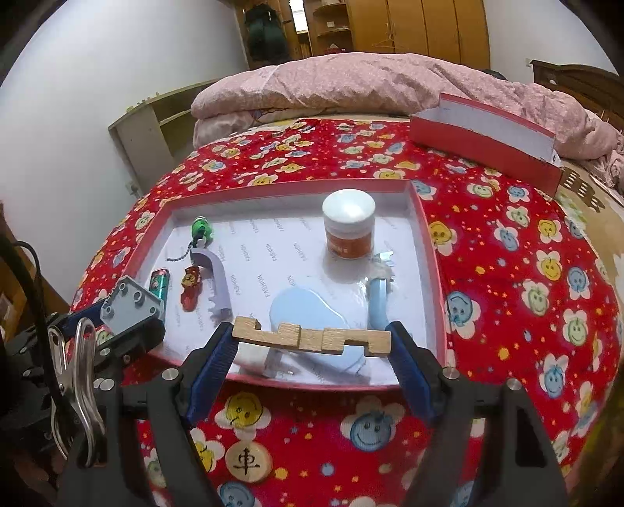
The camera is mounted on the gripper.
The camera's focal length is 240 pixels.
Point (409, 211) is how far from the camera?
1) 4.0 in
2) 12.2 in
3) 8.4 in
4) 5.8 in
3)
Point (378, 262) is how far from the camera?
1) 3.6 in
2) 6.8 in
2)
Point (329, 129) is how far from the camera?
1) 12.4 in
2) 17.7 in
2)
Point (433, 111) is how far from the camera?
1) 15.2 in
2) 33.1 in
1)
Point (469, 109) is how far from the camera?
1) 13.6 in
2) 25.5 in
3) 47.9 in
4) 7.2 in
1)
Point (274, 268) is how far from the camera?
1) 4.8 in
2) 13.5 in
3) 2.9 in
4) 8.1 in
4)
